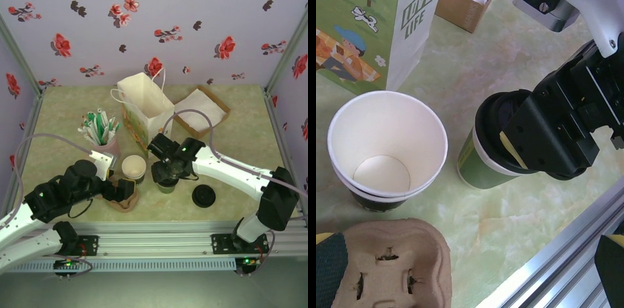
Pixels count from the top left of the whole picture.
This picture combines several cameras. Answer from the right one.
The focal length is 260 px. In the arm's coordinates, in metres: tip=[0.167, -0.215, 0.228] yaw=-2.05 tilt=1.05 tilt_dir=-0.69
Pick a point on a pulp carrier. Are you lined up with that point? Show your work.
Pulp carrier: at (396, 262)
Going straight down, the gripper lands at: (402, 266)
Error right in the image ≈ -0.006 m
Error up in the image ≈ 0.003 m
Image right, in the arm's axes = (cos(yaw), sin(yaw)) = (cos(-2.05), sin(-2.05)) = (-0.461, -0.887)
Image up, in the arm's axes = (-sin(yaw), cos(yaw)) = (0.887, -0.461)
Move = error right × image right + error up × image up = -0.006 × (-0.461, -0.887) + 0.003 × (0.887, -0.461) = (0.005, 0.004) m
Target = tip + move = (0.167, -0.215) + (0.005, 0.004) = (0.172, -0.211) m
Distance to move = √(0.005² + 0.004²) = 0.006 m
Lined up (within 0.02 m)? 0.006 < 0.02, so yes
